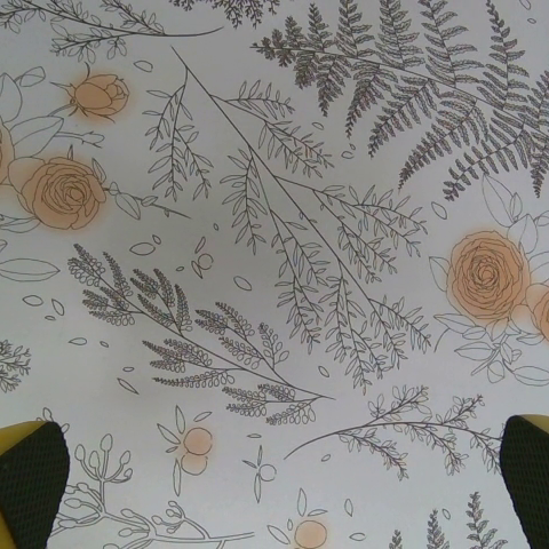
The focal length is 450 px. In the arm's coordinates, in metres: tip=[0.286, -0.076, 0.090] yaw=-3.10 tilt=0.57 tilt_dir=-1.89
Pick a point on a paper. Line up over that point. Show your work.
Paper: at (255, 243)
Where the gripper would land: (235, 382)
Offset right in the picture ≈ 0.008 m
Offset up in the picture ≈ 0.054 m
Picture right, in the arm's axes = (cos(yaw), sin(yaw)) = (cos(-3.10), sin(-3.10)) = (-0.999, -0.042)
Picture up, in the arm's axes = (-sin(yaw), cos(yaw)) = (0.042, -0.999)
Move = offset right * picture right + offset up * picture up = 0.008 * (-0.999, -0.042) + 0.054 * (0.042, -0.999) = (-0.006, -0.054) m
Target = tip + move = (0.286, -0.076) + (-0.006, -0.054) = (0.280, -0.130) m
Length of the move = sqrt((-0.006)^2 + (-0.054)^2) = 0.054 m
Lined up to begin with (within 0.02 m)? 0.054 >= 0.02, so no
